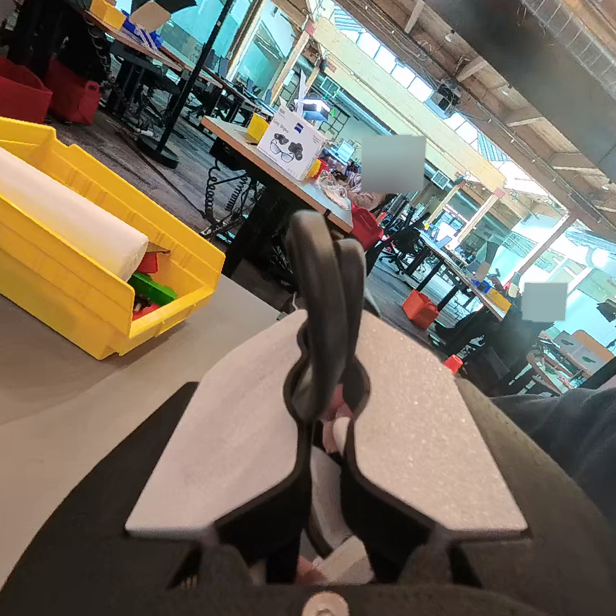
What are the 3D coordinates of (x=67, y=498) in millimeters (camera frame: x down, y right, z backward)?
(34, -41, -67)

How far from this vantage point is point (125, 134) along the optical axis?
375.4 centimetres

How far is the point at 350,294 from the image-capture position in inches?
3.69

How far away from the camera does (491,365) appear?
8.410 feet

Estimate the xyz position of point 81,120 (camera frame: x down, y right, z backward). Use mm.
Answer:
(-1343, -1659, -3205)

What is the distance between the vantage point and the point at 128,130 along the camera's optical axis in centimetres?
394.8

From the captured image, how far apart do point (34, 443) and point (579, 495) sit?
14.34 inches

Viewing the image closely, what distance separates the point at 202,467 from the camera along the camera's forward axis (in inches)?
2.80

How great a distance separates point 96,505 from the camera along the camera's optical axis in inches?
2.57

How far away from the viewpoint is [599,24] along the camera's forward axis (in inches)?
124.40

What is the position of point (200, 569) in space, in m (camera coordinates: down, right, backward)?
(0.039, -0.015, -0.054)

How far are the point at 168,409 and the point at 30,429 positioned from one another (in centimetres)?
30.8

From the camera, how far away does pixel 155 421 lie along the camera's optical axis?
0.271 ft

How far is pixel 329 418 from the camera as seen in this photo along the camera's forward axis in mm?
246
